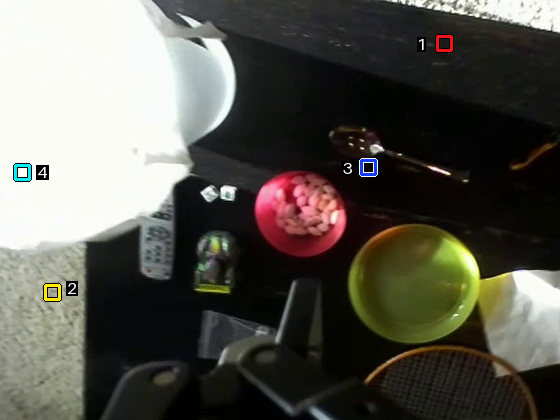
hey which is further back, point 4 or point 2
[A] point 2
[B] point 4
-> A
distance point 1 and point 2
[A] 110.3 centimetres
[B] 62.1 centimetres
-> A
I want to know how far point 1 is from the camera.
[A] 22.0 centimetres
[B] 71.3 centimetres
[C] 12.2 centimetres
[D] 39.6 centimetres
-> B
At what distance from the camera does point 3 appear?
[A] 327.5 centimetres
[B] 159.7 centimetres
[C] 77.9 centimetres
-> C
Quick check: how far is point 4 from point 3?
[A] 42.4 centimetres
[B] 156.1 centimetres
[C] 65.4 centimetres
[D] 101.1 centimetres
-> A
